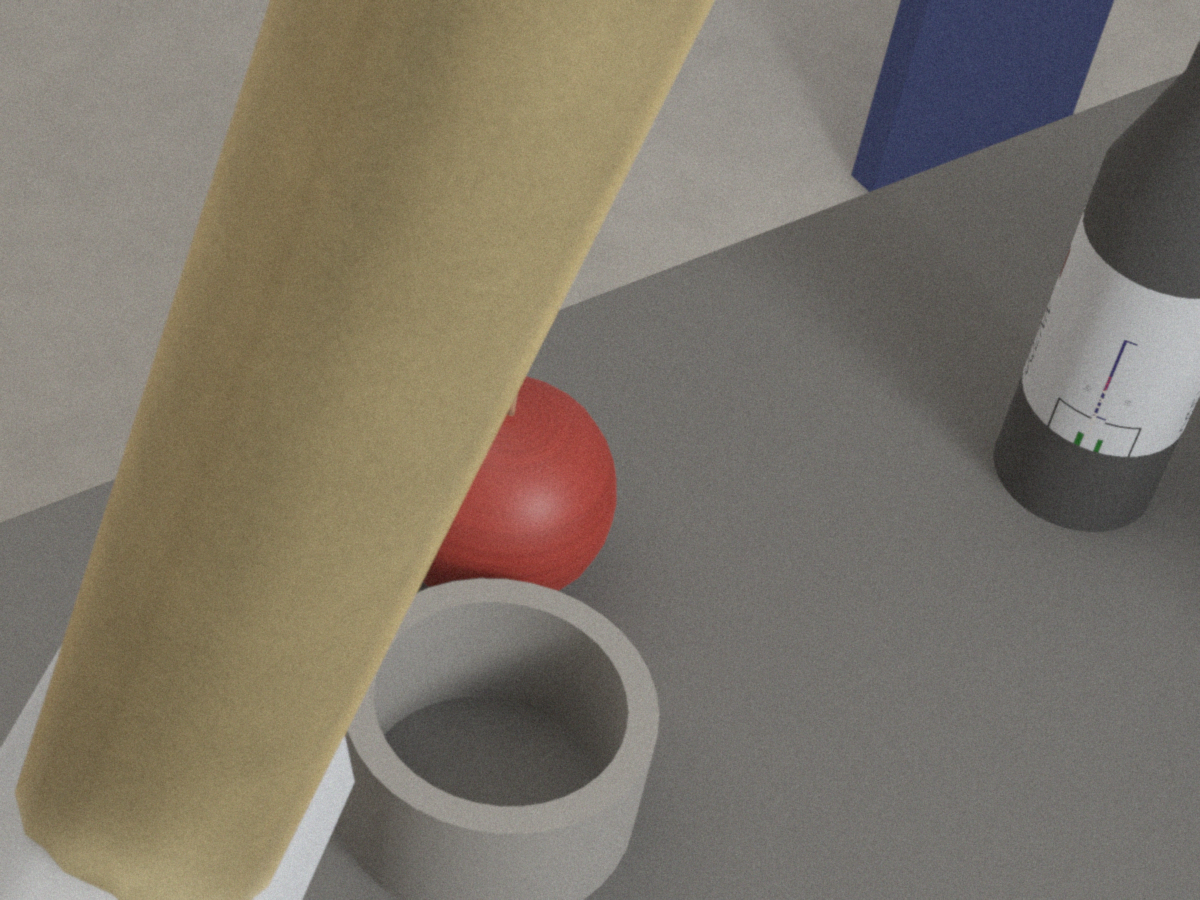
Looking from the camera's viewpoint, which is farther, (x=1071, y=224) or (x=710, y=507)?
(x=1071, y=224)

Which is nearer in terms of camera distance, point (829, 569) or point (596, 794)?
point (596, 794)

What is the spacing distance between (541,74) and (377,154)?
0.096ft

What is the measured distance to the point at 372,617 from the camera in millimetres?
430

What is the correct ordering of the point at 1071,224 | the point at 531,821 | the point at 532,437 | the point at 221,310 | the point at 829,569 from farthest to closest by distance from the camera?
the point at 1071,224, the point at 829,569, the point at 532,437, the point at 531,821, the point at 221,310

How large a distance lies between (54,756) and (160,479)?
0.318 ft

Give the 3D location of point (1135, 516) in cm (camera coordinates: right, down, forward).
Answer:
(19.4, 2.4, 85.9)

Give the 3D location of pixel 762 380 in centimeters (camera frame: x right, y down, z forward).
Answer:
(6.1, -2.6, 88.5)

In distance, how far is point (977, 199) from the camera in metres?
0.98

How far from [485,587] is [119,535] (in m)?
0.31

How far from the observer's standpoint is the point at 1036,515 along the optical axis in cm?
85.7

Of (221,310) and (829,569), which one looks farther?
(829,569)

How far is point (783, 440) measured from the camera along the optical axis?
86.5 cm

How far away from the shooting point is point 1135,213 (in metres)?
0.76

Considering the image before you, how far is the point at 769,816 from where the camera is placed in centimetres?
74.8

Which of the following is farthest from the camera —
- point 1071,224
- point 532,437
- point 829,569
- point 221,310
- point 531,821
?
point 1071,224

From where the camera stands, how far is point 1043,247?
96.3cm

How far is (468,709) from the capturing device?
76.0 cm

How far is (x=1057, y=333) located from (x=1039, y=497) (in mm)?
68

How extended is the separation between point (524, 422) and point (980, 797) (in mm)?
190

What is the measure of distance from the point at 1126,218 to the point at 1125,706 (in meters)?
0.17

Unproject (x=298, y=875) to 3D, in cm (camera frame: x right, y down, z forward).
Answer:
(-6.9, 9.7, 54.2)

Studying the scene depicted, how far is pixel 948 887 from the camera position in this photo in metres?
0.74
